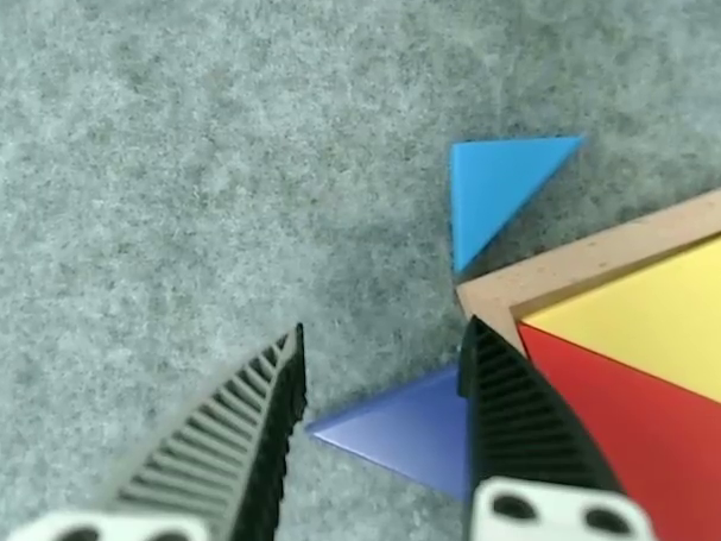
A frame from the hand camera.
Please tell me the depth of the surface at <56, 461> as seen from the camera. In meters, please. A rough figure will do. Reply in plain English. In this image, the depth of the surface at <56, 461> is roughly 0.16 meters.
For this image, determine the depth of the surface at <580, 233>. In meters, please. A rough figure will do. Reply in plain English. The surface at <580, 233> has a depth from the camera of 0.15 meters.
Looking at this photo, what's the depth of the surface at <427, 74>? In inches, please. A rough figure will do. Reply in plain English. The z-distance from the camera to the surface at <427, 74> is 6 inches.
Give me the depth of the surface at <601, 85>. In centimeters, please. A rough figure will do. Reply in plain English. The depth of the surface at <601, 85> is 15 centimeters.
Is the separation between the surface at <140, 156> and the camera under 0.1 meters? no
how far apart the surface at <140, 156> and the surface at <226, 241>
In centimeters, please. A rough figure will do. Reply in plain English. Going straight from the surface at <140, 156> to the surface at <226, 241> covers 4 centimeters.
